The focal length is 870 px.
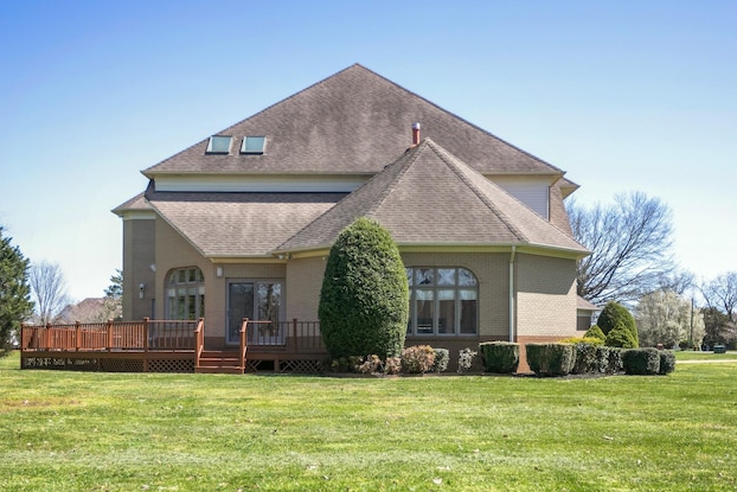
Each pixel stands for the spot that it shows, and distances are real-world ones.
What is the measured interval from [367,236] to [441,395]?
6727 millimetres

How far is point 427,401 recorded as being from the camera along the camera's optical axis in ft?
52.6

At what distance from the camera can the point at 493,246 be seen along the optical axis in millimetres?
24630

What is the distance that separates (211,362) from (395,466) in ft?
51.9

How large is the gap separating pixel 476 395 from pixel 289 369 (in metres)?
9.26

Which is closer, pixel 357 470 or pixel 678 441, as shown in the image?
pixel 357 470

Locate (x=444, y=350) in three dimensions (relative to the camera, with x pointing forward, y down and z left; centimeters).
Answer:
(2323, 278, -204)

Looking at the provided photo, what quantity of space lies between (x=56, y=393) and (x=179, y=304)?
1324 cm

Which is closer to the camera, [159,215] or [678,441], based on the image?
[678,441]

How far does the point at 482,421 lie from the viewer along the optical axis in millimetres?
13366

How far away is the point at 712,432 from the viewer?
500 inches

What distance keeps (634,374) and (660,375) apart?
2.97 feet

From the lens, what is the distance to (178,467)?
977cm

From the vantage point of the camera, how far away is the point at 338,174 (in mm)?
31596

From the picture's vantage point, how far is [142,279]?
112 ft

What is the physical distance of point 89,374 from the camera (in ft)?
75.6

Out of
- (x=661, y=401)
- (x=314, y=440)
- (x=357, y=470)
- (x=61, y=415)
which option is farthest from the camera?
(x=661, y=401)

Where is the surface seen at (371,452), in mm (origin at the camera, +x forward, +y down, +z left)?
(10731, 2538, -36)

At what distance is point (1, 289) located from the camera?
29528 mm

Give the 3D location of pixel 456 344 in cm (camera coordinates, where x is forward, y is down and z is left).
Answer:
(2505, 282, -254)

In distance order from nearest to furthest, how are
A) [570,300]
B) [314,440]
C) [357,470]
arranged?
[357,470]
[314,440]
[570,300]

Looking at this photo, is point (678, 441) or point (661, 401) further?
point (661, 401)

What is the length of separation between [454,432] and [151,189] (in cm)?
2267
